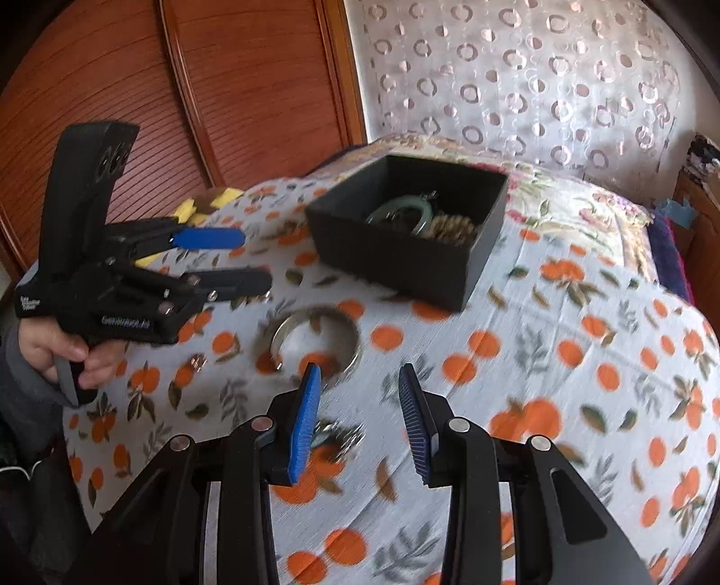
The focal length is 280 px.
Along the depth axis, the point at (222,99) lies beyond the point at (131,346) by 17.2 inches.
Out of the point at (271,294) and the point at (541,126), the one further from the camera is the point at (541,126).
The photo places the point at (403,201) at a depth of 9.2 inches.
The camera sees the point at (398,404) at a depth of 5.7 inches.
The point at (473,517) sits 1.7 inches from the camera.
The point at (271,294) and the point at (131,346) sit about 6.6 inches from each other.
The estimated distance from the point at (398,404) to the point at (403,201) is 6.7 inches.
